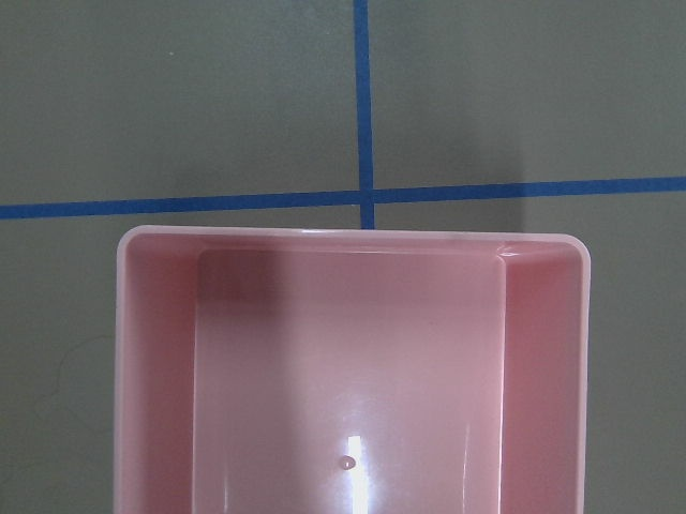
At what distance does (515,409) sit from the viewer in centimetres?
33.5

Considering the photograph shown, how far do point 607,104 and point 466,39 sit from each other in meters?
0.110

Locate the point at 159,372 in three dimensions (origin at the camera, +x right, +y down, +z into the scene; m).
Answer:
(-0.112, 0.071, 0.299)

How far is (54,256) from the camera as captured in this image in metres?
0.359

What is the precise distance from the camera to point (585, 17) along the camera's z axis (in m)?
0.349

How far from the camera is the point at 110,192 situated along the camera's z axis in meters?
0.358

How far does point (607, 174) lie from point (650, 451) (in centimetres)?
20.2

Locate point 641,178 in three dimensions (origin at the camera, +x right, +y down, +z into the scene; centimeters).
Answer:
(21.1, -5.5, 35.1)

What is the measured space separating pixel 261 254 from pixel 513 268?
0.581 feet

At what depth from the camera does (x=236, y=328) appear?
0.354 meters

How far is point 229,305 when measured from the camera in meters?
0.354

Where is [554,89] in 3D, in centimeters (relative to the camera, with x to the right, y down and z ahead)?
(14.9, -11.8, 35.1)

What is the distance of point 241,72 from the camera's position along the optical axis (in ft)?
1.162

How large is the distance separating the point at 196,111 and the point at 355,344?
20.2cm

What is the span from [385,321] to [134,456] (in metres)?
0.177

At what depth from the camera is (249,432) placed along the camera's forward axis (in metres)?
0.354

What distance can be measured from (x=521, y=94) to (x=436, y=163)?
0.077 meters

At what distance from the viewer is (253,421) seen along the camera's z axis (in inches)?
13.95
